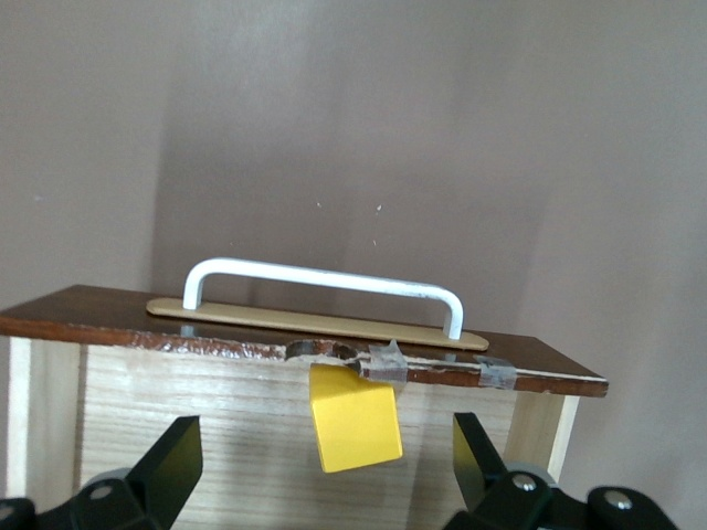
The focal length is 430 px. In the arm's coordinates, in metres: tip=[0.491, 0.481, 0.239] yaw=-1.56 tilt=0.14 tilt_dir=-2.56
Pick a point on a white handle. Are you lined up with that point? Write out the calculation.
White handle: at (217, 265)
Where the gripper would land: (325, 349)
Error right in the image ≈ -0.058 m
Error up in the image ≈ 0.044 m
Image right, in the arm's axes = (cos(yaw), sin(yaw)) = (cos(-1.56), sin(-1.56)) = (0.011, -1.000)
Image up, in the arm's axes = (-sin(yaw), cos(yaw)) = (1.000, 0.011)
Move = error right * image right + error up * image up = -0.058 * (0.011, -1.000) + 0.044 * (1.000, 0.011) = (0.043, 0.058) m
Goal = tip + move = (0.491, 0.481) + (0.043, 0.058) = (0.534, 0.539) m
Distance to move = sqrt(0.043^2 + 0.058^2) = 0.072 m
Lined up (within 0.02 m)? 0.072 >= 0.02, so no
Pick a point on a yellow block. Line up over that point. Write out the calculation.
Yellow block: at (355, 413)
Where the gripper would land: (325, 349)
Error right in the image ≈ 0.016 m
Error up in the image ≈ -0.037 m
Image right, in the arm's axes = (cos(yaw), sin(yaw)) = (cos(-1.56), sin(-1.56)) = (0.011, -1.000)
Image up, in the arm's axes = (-sin(yaw), cos(yaw)) = (1.000, 0.011)
Move = error right * image right + error up * image up = 0.016 * (0.011, -1.000) + (-0.037) * (1.000, 0.011) = (-0.037, -0.016) m
Goal = tip + move = (0.491, 0.481) + (-0.037, -0.016) = (0.454, 0.465) m
Distance to move = sqrt((-0.037)^2 + (-0.016)^2) = 0.040 m
Lined up before the move (within 0.02 m)? 0.040 >= 0.02, so no
